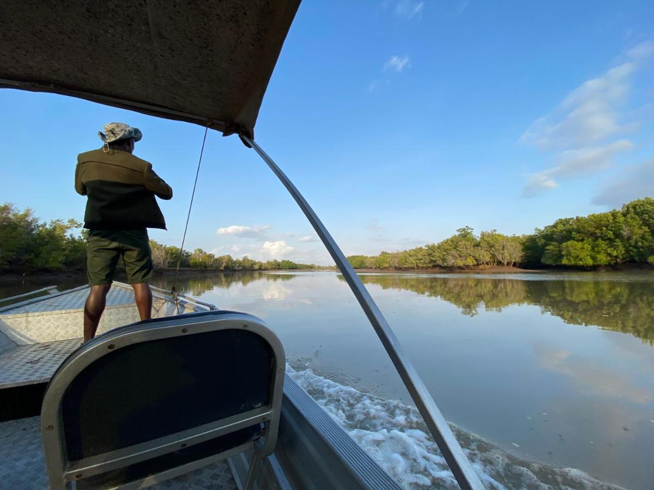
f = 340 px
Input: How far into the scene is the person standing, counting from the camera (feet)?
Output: About 8.1 ft.
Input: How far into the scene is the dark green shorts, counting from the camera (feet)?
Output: About 8.6 ft.
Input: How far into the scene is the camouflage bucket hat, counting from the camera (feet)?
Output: About 8.5 ft.
